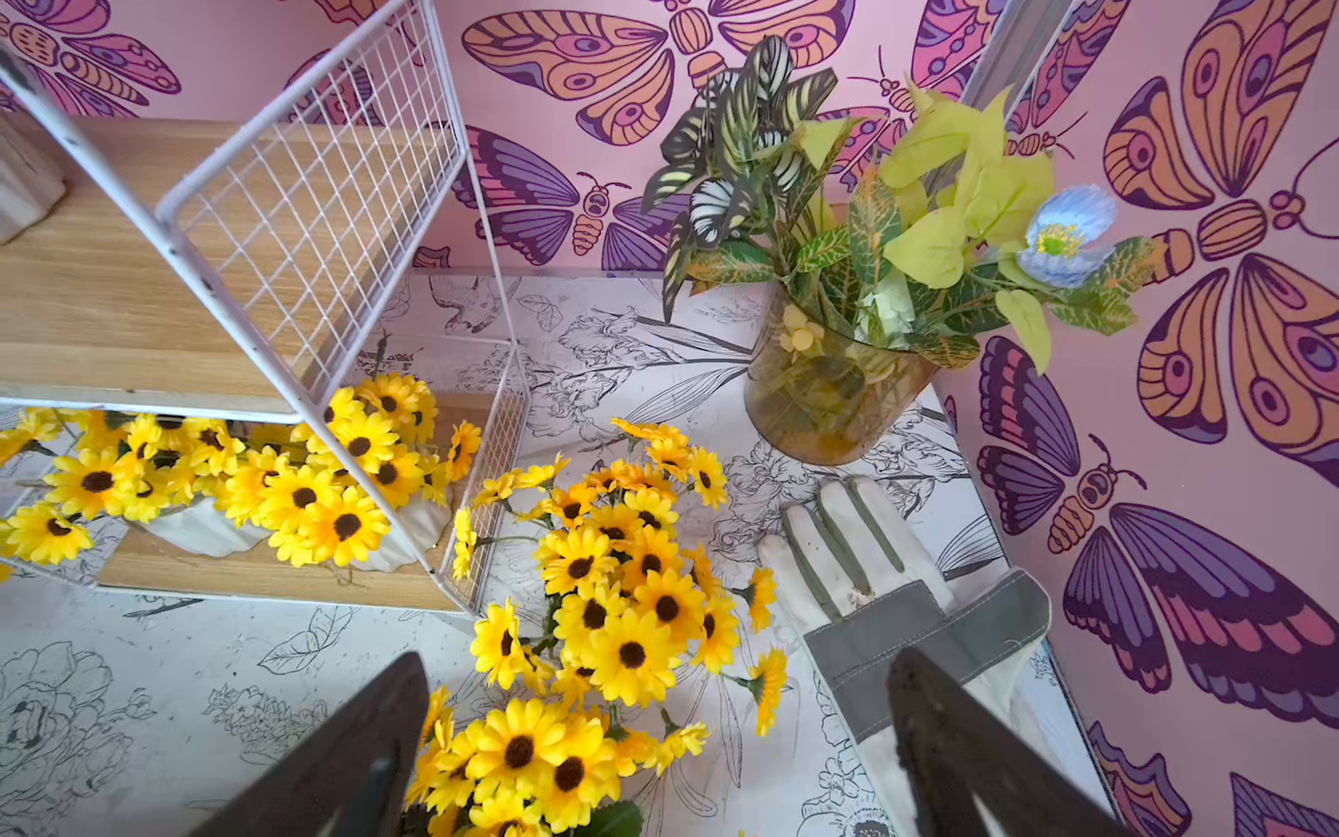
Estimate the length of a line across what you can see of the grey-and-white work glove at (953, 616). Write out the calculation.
True span ~ 16.6 cm
Opposite edges: (825, 682), (1030, 577)
Apparent span = sqrt((1030 - 825)**2 + (682 - 577)**2) = 230 px
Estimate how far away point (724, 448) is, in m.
0.462
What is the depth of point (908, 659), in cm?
9.0
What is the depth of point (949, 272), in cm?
27.8
